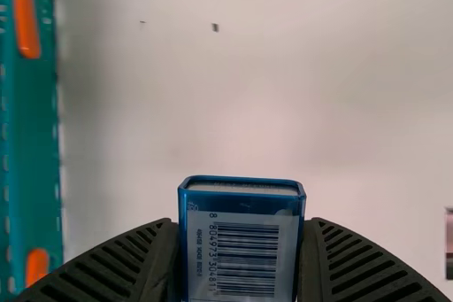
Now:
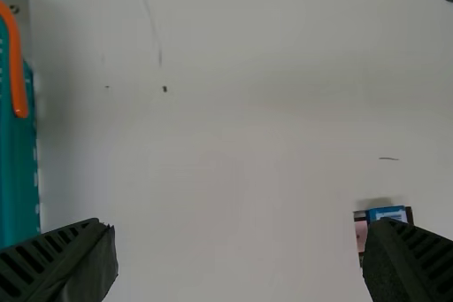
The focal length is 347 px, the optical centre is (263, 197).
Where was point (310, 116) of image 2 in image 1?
[404, 74]
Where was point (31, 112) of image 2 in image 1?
[49, 52]
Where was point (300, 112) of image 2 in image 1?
[391, 67]
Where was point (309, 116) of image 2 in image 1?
[402, 74]
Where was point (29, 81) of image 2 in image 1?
[47, 10]
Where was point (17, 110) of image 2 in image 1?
[24, 48]
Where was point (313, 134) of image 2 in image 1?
[405, 98]
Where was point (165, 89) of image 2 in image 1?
[215, 27]
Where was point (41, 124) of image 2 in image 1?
[63, 68]
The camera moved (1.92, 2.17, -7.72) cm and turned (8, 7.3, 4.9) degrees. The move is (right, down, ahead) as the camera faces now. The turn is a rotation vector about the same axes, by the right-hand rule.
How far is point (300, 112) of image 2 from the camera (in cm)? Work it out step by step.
In image 1: (391, 67)
Lens distortion: small
Corrected for the turn = (391, 67) rotated by (-8, -7.3, -4.9) degrees = (330, 116)
Shift in x = 330 - 300 = 30 px
Pixels from centre = 330 - 263 = 67 px
Depth = (focal length * move right - pixels from centre * move ahead) / shift = (347 * 1.92 - 67 * (-7.72)) / 30 = (666.24 - (-517.24)) / 30 = 1183.48 / 30 = 39.4 cm
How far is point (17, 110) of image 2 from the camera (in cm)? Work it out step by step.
In image 1: (24, 48)
Lens distortion: small
Corrected for the turn = (24, 48) rotated by (-8, -7.3, -4.9) degrees = (-45, 114)
Shift in x = -45 - 17 = -62 px
Pixels from centre = -45 - 263 = -308 px
Depth = (focal length * move right - pixels from centre * move ahead) / shift = (347 * 1.92 - (-308) * (-7.72)) / (-62) = (666.24 - 2377.76) / (-62) = -1711.52 / (-62) = 27.6 cm
